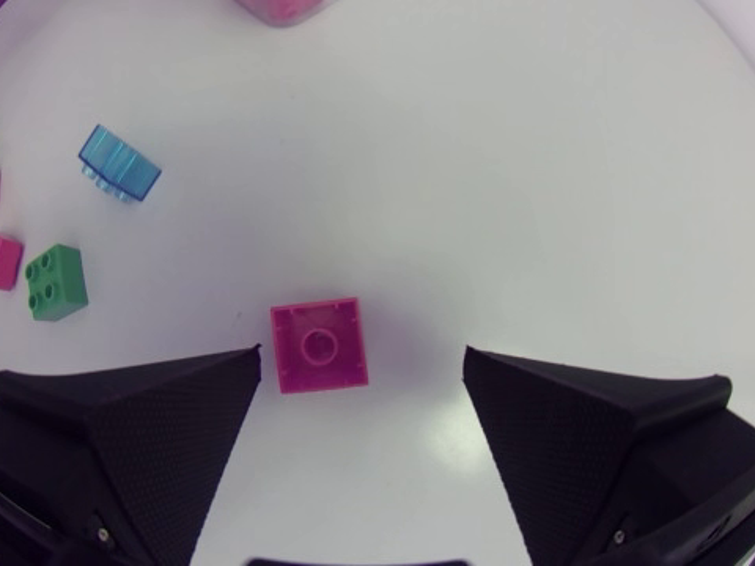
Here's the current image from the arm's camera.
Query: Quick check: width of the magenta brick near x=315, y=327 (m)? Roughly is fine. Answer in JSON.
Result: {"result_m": 0.03}
